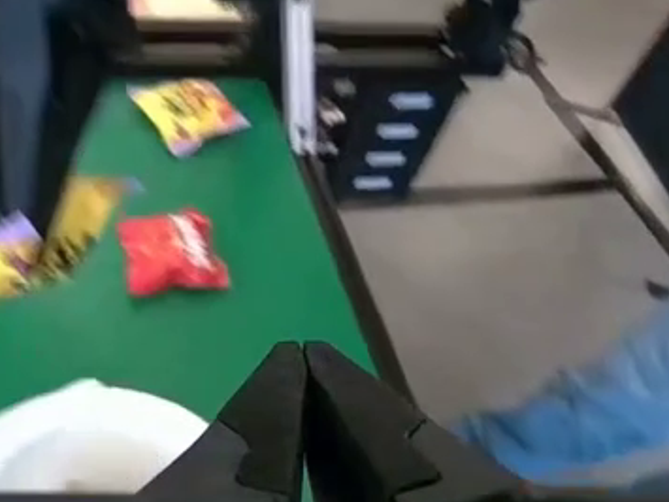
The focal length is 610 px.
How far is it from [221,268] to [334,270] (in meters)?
0.091

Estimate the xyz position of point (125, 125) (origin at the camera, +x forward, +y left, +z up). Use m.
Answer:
(0.509, 0.180, 0.108)

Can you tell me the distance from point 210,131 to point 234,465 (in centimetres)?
48.2

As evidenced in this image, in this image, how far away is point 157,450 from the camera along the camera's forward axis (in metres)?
0.280

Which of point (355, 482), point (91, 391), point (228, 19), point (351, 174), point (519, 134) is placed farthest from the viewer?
point (519, 134)

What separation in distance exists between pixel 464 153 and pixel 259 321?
1.631 metres

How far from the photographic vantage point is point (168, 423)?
10.44 inches

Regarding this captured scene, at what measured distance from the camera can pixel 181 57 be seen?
563 millimetres

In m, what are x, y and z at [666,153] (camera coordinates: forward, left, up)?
(2.062, -1.024, 0.302)

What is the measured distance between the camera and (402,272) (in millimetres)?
1595

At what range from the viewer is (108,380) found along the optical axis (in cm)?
37.1

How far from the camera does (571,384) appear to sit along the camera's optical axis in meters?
1.014

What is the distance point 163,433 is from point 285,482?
232 mm

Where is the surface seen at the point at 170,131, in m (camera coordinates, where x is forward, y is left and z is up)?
(0.505, 0.139, 0.101)

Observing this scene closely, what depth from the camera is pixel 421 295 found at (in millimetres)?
1568

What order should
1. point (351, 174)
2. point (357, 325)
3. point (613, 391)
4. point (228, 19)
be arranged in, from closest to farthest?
1. point (357, 325)
2. point (228, 19)
3. point (351, 174)
4. point (613, 391)

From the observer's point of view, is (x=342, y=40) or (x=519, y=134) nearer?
(x=342, y=40)

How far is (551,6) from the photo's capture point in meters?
2.732

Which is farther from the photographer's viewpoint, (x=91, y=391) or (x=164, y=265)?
(x=164, y=265)

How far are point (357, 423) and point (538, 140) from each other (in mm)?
2172

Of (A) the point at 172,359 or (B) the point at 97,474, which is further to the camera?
(A) the point at 172,359

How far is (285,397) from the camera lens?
0.265 ft

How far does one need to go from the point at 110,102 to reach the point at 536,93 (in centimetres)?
202.0
